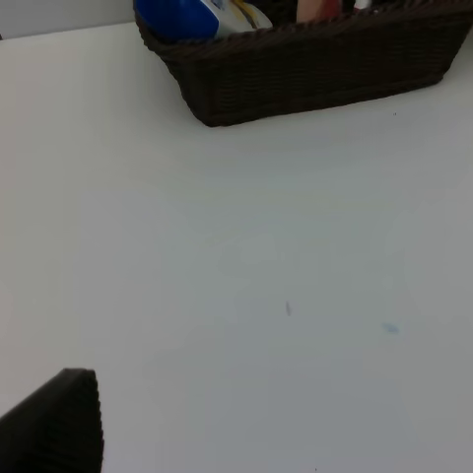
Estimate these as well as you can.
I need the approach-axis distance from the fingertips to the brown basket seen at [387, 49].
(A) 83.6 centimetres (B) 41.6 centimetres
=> B
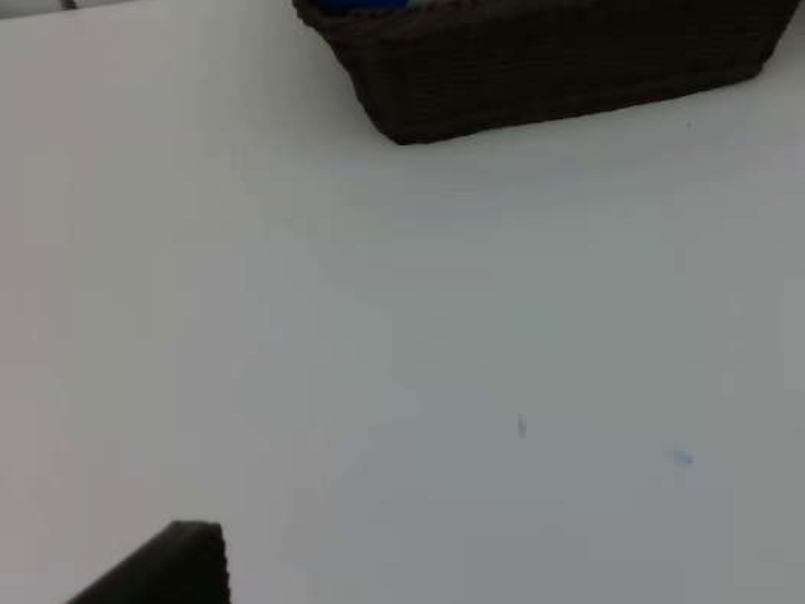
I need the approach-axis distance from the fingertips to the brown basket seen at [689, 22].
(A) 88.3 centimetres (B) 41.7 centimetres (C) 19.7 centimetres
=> B
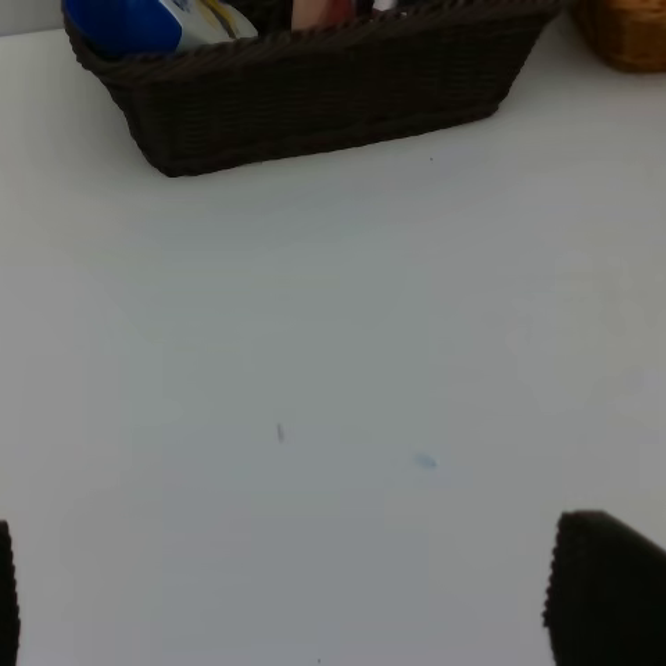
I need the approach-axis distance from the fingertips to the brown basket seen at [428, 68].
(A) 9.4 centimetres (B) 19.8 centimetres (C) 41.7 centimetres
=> C
